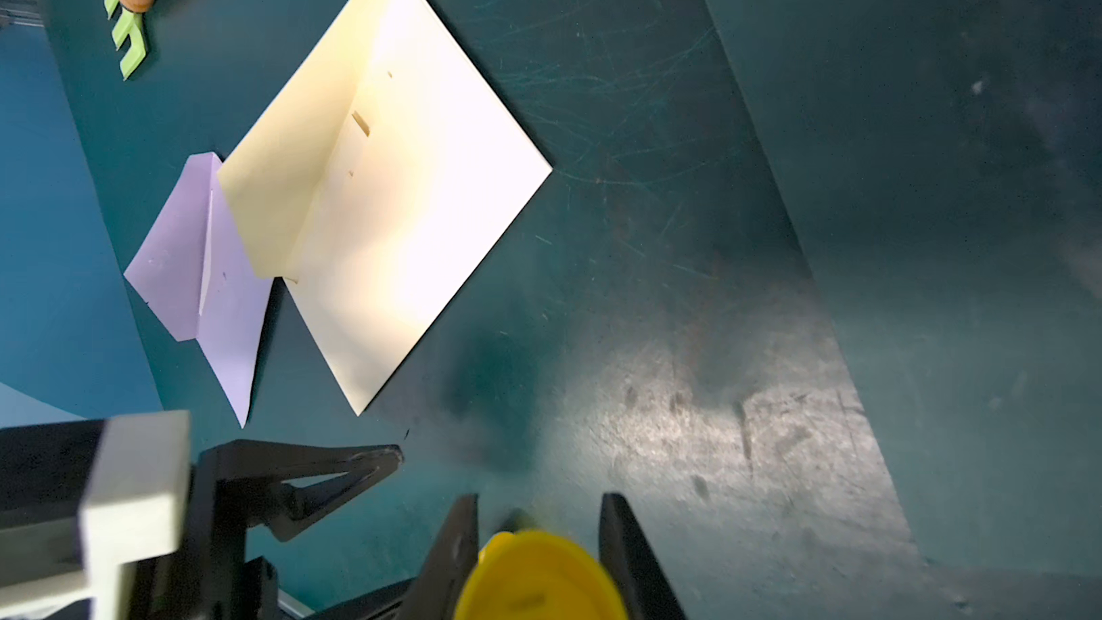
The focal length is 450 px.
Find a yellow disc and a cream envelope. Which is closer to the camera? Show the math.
Yellow disc: pixel (527, 581), depth: about 7.2 cm
Cream envelope: pixel (383, 172), depth: about 24.0 cm
Compare the depths: 7.2 < 24.0
Closer to the camera: yellow disc
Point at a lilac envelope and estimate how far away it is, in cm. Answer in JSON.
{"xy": [193, 277], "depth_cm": 42.5}
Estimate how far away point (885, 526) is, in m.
0.137
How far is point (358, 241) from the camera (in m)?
0.266
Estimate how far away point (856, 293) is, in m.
0.130
